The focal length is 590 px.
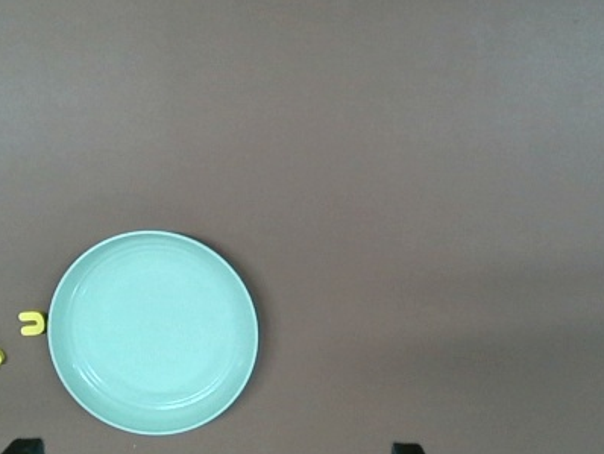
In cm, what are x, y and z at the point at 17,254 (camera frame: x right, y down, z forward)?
(-27.5, 2.6, 54.8)

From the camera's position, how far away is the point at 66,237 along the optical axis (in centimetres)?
54.9

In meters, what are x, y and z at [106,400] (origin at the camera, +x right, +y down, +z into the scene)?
(-0.191, 0.170, 0.559)

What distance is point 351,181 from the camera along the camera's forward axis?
0.557m

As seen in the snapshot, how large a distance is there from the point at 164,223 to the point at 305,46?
21.0 centimetres

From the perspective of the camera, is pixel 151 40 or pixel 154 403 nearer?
pixel 151 40

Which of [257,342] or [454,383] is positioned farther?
[454,383]

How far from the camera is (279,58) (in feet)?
1.772

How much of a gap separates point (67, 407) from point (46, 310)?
0.102 meters

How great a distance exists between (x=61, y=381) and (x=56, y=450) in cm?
7.4

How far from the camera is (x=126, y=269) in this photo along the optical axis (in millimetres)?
550

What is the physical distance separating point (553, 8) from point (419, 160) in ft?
0.587

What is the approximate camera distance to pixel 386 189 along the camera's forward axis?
560 millimetres

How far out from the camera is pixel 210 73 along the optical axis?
53.8cm

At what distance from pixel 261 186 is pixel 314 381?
0.656 feet

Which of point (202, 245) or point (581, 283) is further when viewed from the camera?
point (581, 283)

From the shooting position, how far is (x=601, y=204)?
573 millimetres

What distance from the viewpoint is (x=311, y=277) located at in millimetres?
566

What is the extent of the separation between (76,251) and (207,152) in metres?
0.158

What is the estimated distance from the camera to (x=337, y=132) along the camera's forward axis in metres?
0.551

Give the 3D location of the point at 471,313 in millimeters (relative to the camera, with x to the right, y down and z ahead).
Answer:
(163, 84, 580)
